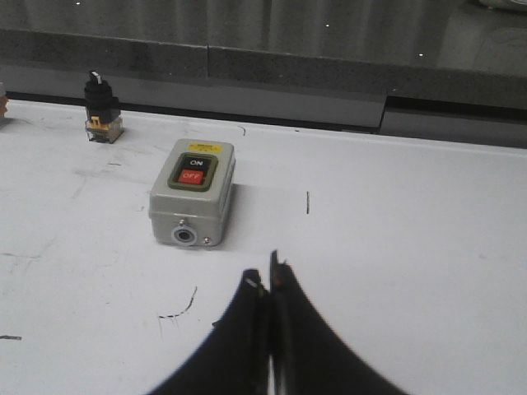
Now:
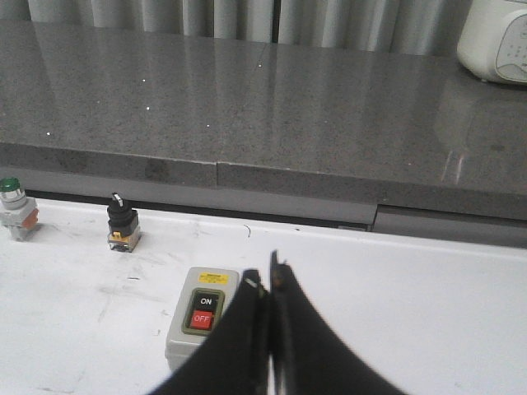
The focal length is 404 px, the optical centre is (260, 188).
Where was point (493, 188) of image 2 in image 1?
[513, 73]
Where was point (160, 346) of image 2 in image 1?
[144, 218]
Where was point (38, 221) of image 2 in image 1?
[8, 114]
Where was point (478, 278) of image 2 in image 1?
[496, 172]
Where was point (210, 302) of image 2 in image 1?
[201, 163]
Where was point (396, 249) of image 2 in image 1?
[405, 148]
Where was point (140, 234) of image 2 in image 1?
[122, 129]
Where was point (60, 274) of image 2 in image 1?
[30, 158]
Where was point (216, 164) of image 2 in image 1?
[207, 48]
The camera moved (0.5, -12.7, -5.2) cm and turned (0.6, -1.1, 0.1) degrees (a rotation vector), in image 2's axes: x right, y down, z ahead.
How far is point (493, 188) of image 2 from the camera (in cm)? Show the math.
Match in image 1: (513, 73)
Lens distortion: small
Corrected for the turn = (513, 73) rotated by (-0.6, 1.1, -0.1) degrees = (523, 76)
Disparity in y = 76 − 188 = -112 px
Pixels from centre = 76 − 188 = -112 px
Depth = (focal length × move down − pixels from centre × move ahead) ÷ disparity = (404 × (-12.7) − (-112) × (-5.2)) ÷ (-112) = (-5130.8 − 582.4) ÷ (-112) = -5713.2 ÷ (-112) = 51.0 cm
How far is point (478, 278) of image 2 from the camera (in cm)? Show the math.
Match in image 1: (496, 172)
Lens distortion: small
Corrected for the turn = (496, 172) rotated by (-0.6, 1.1, -0.1) degrees = (506, 176)
Disparity in y = 176 − 278 = -102 px
Pixels from centre = 176 − 188 = -12 px
Depth = (focal length × move down − pixels from centre × move ahead) ÷ disparity = (404 × (-12.7) − (-12) × (-5.2)) ÷ (-102) = (-5130.8 − 62.4) ÷ (-102) = -5193.2 ÷ (-102) = 50.9 cm
